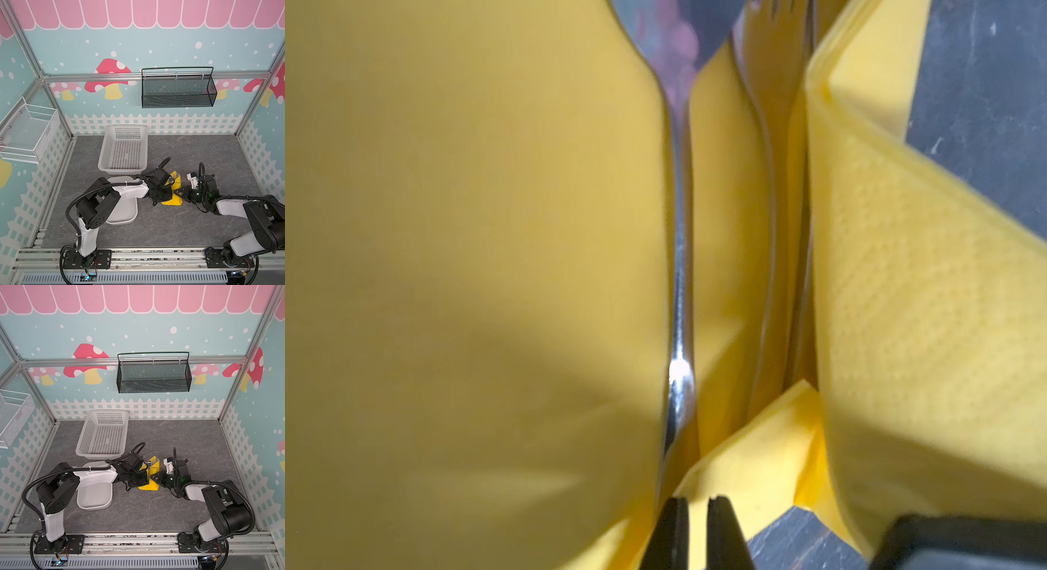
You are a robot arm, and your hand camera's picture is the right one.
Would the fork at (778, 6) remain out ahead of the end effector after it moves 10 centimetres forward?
no
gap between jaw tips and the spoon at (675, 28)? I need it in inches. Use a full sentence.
From the end effector fingertips to the spoon at (675, 28) it is 4 inches.
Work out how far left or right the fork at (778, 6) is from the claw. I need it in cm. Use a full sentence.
For the fingers to line up with the fork at (778, 6), the hand should shift 2 centimetres to the right.
